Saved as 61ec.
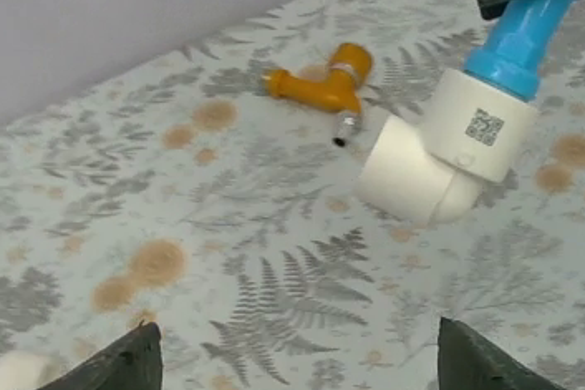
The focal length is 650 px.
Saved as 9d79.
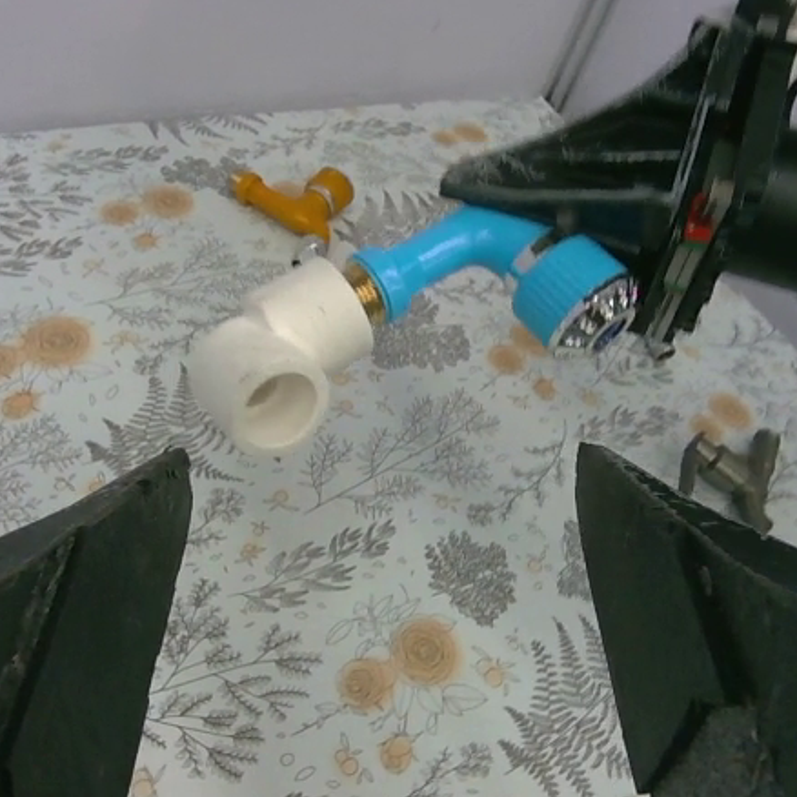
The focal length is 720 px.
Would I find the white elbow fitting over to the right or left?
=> Left
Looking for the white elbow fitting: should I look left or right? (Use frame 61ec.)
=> Right
